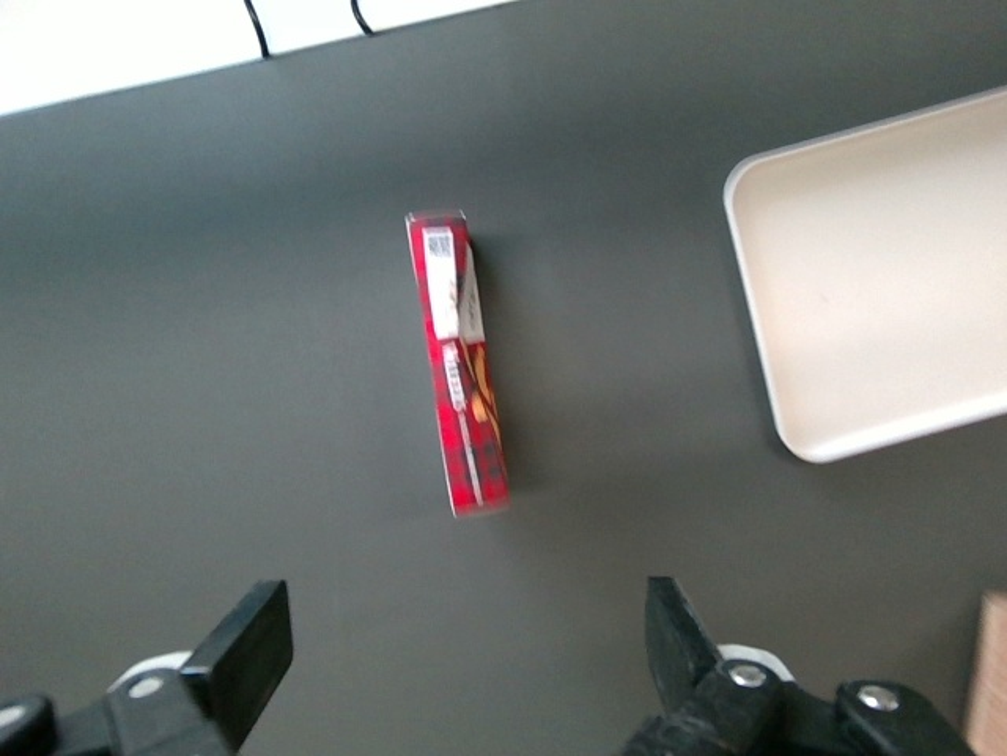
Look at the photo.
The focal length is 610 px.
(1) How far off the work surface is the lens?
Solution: 0.530 m
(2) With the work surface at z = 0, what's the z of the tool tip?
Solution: 0.372 m
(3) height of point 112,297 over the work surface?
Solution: 0.000 m
